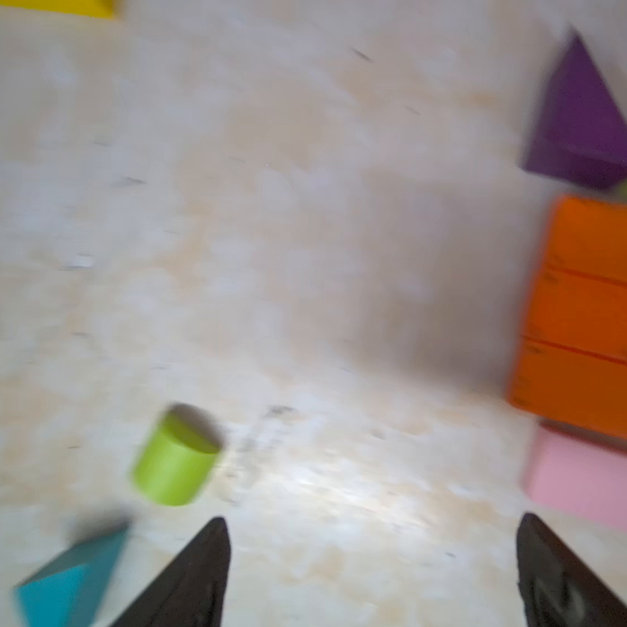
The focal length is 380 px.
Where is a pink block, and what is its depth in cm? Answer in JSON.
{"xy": [620, 489], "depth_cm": 16.3}
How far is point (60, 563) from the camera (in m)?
0.183
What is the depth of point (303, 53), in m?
0.184
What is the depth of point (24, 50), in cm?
19.6
